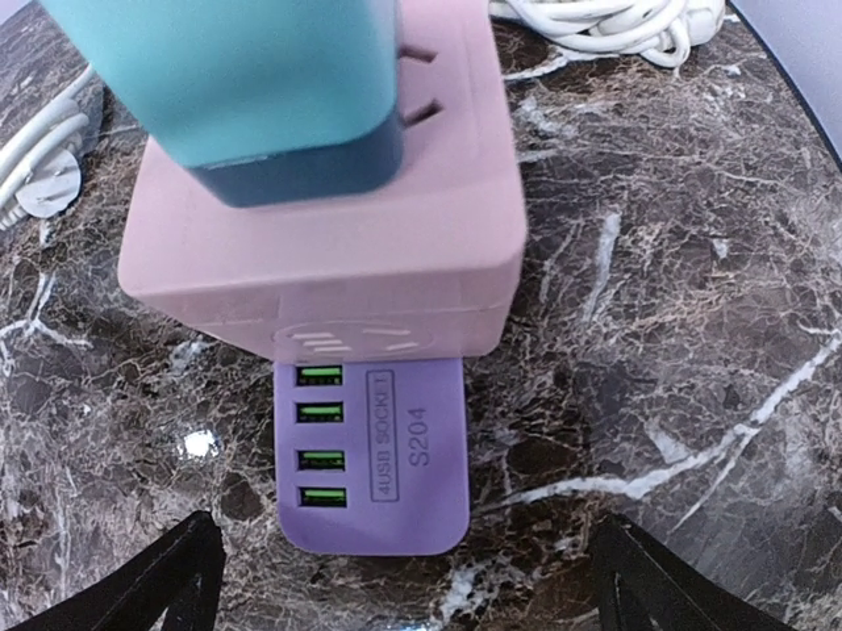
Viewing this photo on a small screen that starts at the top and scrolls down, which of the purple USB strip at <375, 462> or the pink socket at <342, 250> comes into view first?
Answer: The pink socket
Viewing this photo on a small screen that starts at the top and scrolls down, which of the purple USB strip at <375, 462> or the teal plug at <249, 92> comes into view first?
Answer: The teal plug
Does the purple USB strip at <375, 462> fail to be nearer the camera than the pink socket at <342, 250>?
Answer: Yes
